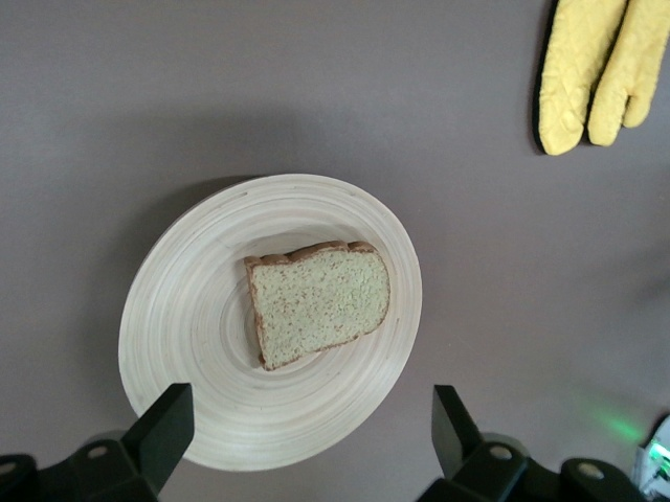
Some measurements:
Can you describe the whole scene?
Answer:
A slice of bread lies on a round, pale plate on a plain grey surface. Yellow oven mitts are at the top right, and black gripper fingers reach in from the bottom edge. A green light glows in the bottom right corner.
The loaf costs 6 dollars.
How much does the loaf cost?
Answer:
The loaf costs 6 dollars.
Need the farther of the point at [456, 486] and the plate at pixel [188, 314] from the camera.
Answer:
the plate at pixel [188, 314]
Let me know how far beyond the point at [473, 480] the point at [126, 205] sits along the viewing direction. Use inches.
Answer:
9.4 inches
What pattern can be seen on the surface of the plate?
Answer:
Concentric rings
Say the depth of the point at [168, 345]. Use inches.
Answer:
13.7 inches
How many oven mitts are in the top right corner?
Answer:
There are two oven mitts.
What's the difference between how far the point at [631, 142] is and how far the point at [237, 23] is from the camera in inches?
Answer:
12.1 inches
